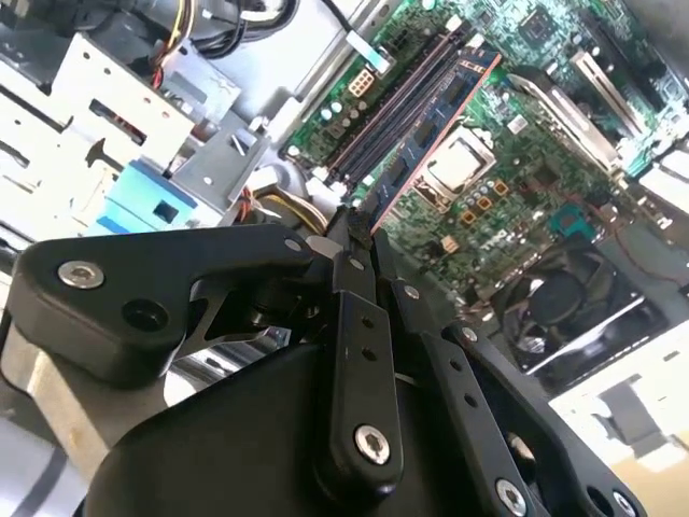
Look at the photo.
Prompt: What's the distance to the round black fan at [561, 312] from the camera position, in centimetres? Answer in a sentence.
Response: Seen from the camera, the round black fan at [561, 312] lies at a depth of 30.5 cm.

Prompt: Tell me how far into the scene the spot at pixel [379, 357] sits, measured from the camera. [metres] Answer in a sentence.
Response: Seen from the camera, the spot at pixel [379, 357] lies at a depth of 0.083 m.

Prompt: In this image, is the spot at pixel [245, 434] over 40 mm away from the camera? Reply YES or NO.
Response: YES

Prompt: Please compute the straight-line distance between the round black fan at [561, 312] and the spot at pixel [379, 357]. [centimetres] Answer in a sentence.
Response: In the real scene, the round black fan at [561, 312] and the spot at pixel [379, 357] are separated by 26.9 cm, point to point.

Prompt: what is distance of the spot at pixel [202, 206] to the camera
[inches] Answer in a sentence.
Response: Relative to the camera, the spot at pixel [202, 206] sits at a depth of 9.1 in.

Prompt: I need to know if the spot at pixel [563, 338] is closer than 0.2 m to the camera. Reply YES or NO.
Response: NO

